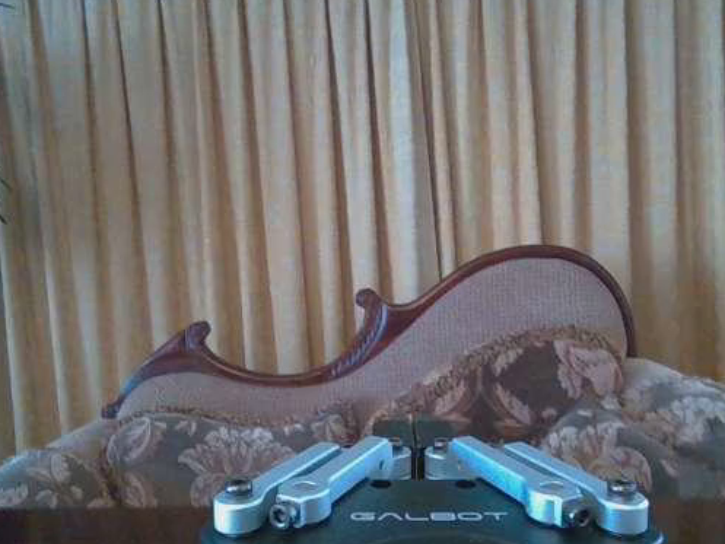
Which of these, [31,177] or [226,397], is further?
[31,177]

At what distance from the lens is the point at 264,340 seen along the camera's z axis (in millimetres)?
2421

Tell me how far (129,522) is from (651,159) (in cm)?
223.7

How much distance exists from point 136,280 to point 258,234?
57.6 cm

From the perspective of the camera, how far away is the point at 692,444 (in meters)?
1.04

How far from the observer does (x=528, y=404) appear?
57.03 inches

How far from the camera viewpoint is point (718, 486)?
0.90 metres

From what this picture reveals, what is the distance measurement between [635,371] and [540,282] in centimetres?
36.8

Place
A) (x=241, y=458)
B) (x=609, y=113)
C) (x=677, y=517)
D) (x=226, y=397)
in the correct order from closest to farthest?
(x=677, y=517)
(x=241, y=458)
(x=226, y=397)
(x=609, y=113)

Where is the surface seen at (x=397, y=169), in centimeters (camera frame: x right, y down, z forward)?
(13.9, -40.1, 227.1)

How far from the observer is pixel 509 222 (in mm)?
2309

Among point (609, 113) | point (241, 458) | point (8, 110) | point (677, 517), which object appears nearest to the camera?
point (677, 517)

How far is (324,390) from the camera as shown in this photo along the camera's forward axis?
178.9cm

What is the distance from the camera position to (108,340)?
8.231ft

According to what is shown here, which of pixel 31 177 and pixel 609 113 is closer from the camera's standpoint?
pixel 609 113

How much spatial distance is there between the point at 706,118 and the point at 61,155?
8.593 ft

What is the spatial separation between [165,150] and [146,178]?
141 millimetres

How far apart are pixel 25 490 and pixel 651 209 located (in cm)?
226.5

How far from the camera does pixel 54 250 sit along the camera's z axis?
8.161 ft

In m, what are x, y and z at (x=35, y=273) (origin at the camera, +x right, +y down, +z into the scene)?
(-1.416, 0.008, 2.516)

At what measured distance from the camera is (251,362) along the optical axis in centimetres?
240.2

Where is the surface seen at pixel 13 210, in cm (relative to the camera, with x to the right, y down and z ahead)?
(-149.7, -26.2, 250.5)

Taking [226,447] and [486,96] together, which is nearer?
[226,447]
